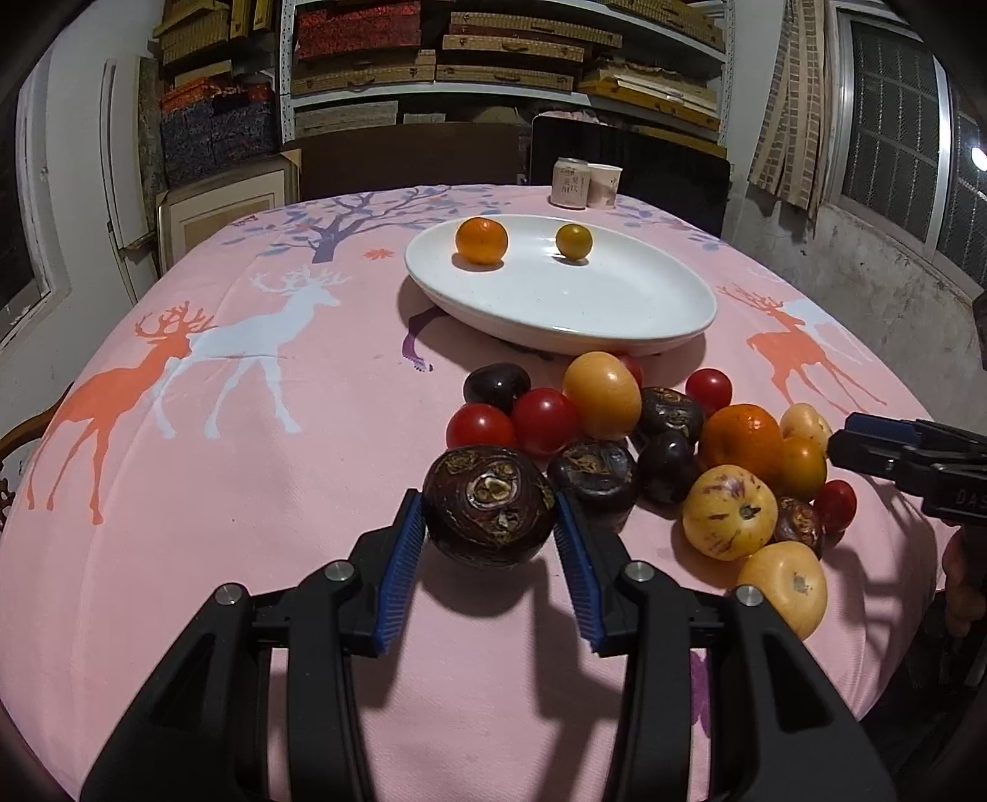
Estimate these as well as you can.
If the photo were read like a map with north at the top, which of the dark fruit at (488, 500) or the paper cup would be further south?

the dark fruit

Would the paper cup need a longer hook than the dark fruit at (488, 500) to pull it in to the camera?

yes

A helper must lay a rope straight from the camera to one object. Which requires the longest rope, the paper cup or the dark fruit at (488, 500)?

the paper cup

